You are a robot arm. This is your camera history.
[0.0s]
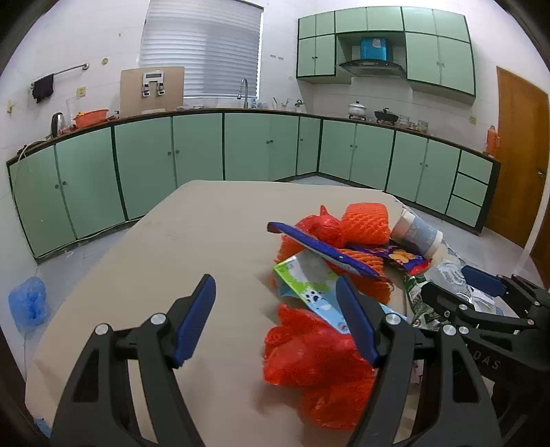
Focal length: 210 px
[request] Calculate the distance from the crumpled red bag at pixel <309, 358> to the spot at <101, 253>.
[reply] 148.1 cm.
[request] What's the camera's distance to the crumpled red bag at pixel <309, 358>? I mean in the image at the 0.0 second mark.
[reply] 10.7 cm.
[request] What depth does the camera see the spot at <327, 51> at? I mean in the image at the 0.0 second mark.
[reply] 198.9 cm.
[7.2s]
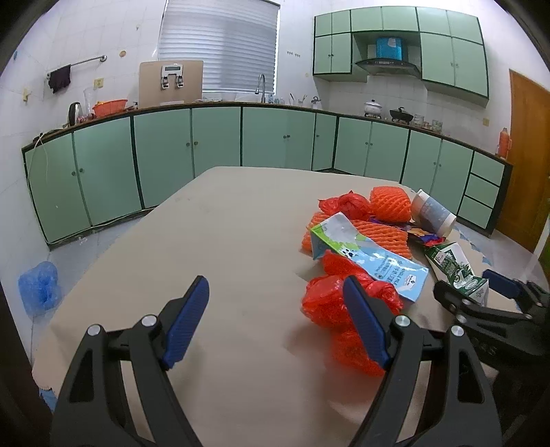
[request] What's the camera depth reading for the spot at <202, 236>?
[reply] 26.2 cm.
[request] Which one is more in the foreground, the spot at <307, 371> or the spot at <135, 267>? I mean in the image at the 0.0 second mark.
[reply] The spot at <307, 371>.
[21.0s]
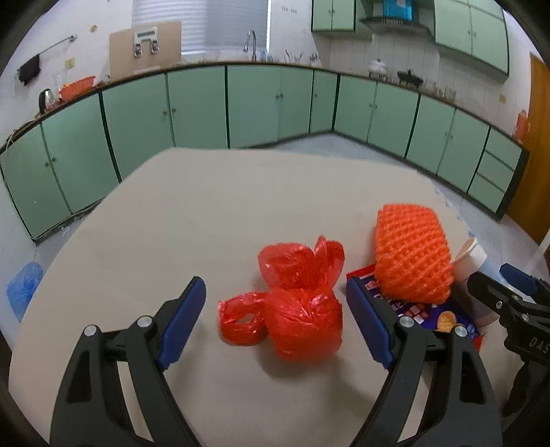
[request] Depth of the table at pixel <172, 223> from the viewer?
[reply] 21.9 cm.
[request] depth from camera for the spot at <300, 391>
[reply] 10.2 cm.
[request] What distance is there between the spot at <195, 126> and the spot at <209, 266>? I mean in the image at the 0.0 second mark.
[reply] 149.0 cm.
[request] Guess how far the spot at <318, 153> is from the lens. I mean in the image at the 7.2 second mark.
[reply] 236.4 cm.
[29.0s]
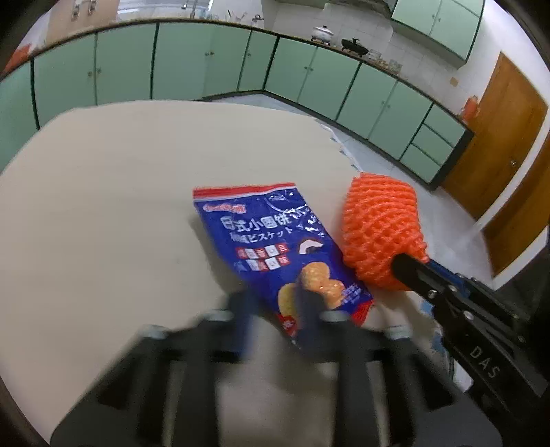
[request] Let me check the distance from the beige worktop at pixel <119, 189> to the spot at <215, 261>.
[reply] 11.2 cm.
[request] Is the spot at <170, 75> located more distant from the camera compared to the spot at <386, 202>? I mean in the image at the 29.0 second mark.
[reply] Yep.
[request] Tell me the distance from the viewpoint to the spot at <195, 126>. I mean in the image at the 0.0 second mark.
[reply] 138.2 cm.
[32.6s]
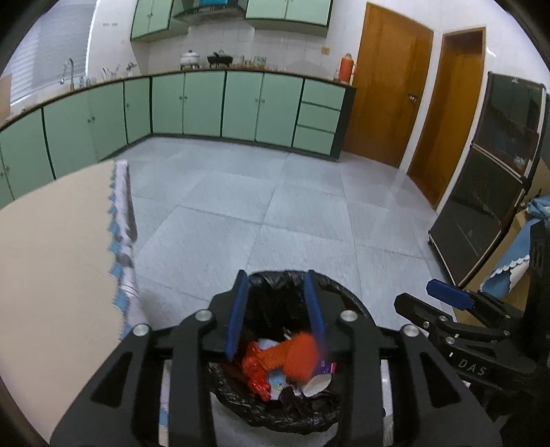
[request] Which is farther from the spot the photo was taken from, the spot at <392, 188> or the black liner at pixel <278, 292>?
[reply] The spot at <392, 188>.
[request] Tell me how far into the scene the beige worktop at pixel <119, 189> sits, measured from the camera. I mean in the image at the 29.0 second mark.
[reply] 14.4 cm.
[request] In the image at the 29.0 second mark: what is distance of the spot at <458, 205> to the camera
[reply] 183.5 cm.
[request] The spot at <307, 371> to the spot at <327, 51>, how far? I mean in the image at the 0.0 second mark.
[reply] 307.2 cm.
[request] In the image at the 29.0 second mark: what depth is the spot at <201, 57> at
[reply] 119.3 cm.
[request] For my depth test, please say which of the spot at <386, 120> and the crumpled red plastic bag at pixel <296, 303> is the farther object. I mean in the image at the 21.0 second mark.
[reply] The spot at <386, 120>.
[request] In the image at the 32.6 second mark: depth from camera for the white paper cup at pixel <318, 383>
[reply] 35.6 cm.
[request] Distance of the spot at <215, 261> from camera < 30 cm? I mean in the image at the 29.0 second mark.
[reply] Yep.
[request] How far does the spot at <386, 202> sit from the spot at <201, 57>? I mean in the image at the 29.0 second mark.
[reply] 181.4 cm.
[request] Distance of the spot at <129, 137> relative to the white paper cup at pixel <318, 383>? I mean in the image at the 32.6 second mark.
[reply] 247.6 cm.
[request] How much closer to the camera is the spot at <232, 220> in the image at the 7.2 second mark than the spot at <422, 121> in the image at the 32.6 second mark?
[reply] 161.4 cm.
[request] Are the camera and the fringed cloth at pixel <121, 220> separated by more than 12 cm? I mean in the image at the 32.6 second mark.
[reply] Yep.
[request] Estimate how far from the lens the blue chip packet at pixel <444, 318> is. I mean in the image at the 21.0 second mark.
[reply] 11.8 cm.
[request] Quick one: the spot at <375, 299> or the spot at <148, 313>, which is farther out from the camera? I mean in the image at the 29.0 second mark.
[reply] The spot at <375, 299>.
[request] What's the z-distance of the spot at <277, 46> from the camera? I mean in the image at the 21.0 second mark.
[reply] 172.6 cm.
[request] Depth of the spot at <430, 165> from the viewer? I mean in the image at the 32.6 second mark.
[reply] 193.2 cm.
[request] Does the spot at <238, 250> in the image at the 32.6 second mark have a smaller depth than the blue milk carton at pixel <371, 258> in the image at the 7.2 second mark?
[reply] Nope.
